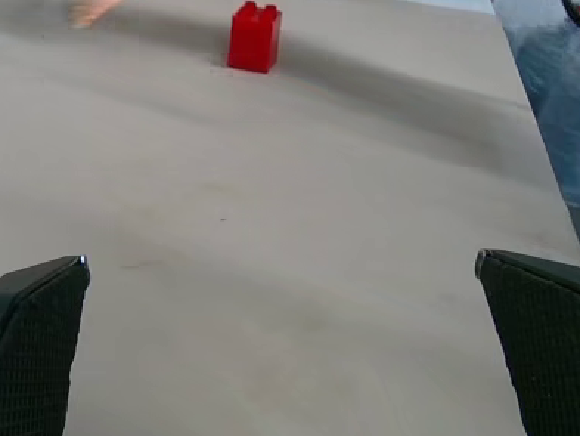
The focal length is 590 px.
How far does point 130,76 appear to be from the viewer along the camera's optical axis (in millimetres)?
417

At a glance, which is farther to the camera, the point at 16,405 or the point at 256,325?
the point at 256,325

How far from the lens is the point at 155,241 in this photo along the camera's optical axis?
0.27 m

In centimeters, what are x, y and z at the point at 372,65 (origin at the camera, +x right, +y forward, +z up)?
(6.7, 48.6, 12.4)

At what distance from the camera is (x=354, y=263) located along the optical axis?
0.904 ft

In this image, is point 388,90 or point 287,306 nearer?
point 287,306

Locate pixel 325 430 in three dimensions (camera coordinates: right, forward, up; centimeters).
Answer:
(1.2, 20.2, -7.5)

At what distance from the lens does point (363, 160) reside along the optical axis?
0.36 metres

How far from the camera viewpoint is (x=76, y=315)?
3.63 inches

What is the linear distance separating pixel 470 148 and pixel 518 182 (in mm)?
42

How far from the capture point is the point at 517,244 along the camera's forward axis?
308 millimetres

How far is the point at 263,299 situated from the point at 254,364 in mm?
35

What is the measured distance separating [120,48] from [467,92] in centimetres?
27.5

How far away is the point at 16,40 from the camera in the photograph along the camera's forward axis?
17.73 inches

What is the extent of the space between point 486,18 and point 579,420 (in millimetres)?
650

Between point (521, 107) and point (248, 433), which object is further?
point (521, 107)

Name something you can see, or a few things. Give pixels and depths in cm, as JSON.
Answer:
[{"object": "red cube", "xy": [256, 37], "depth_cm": 42.4}]

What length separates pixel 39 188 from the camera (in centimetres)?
29.5
